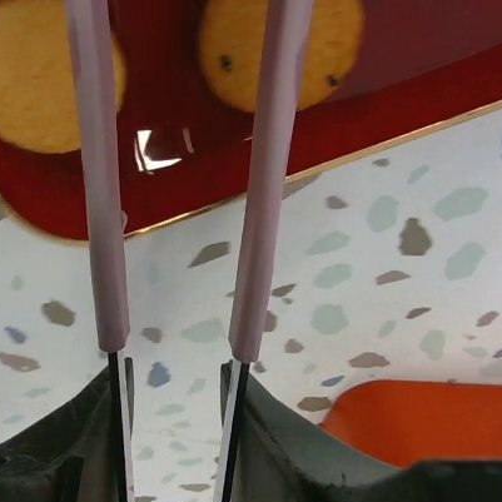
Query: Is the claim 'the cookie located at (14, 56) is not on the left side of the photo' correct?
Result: no
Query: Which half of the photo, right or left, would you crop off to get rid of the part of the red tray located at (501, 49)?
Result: right
